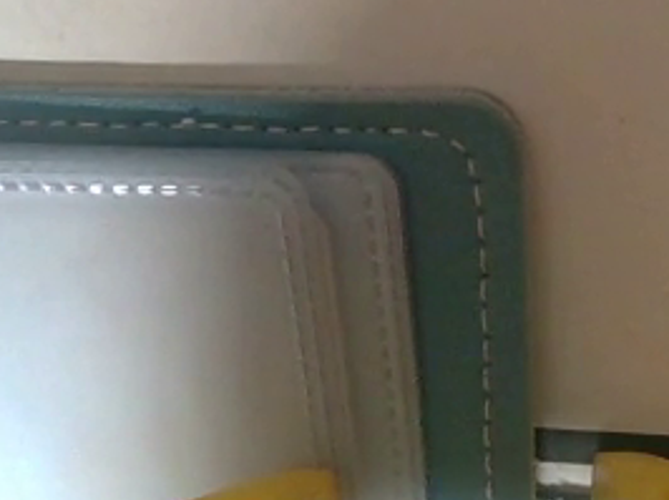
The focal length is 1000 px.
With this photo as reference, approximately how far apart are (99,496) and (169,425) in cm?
1.4

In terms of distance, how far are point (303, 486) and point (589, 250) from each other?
3.1cm

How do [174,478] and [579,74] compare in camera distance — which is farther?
[174,478]

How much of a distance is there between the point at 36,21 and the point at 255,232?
0.092 ft

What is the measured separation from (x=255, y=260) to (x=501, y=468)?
3.0cm

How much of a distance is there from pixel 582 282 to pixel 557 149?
0.013 meters

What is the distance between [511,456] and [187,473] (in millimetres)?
32

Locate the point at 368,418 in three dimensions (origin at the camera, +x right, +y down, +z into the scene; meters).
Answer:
(0.003, 0.015, 0.094)

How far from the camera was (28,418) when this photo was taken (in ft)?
0.341

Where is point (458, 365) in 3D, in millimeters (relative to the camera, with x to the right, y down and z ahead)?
(11, 10, 90)

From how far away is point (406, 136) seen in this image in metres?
0.082

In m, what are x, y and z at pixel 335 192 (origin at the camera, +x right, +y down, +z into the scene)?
(0.000, -0.005, 0.084)

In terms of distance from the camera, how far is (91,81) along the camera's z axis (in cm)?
9.2

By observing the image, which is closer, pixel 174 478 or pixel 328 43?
pixel 328 43

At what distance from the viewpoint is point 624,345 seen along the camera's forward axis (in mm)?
87

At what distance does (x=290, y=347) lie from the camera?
0.091 metres

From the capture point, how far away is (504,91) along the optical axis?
80 mm

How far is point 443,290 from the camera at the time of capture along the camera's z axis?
87 millimetres

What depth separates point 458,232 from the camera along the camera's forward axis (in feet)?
0.277

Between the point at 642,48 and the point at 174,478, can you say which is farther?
the point at 174,478

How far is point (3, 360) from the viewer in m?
0.101
